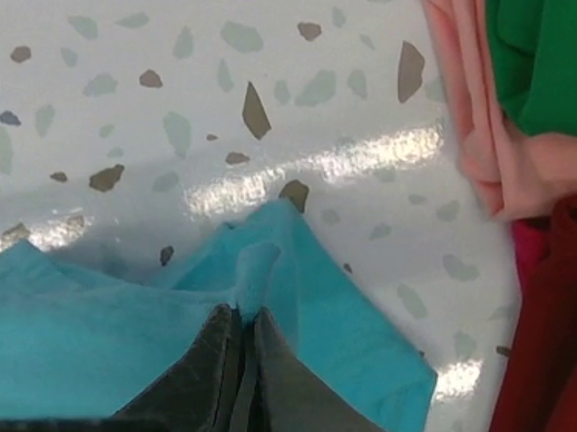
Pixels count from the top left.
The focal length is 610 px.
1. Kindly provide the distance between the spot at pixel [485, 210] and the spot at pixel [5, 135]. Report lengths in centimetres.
23.6
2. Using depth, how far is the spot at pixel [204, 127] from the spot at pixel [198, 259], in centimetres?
6.4
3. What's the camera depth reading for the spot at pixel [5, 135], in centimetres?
29.4
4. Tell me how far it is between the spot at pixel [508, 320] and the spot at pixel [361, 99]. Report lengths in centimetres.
12.6
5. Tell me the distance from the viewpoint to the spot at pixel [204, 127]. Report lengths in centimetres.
29.3
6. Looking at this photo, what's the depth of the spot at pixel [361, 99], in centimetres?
29.2
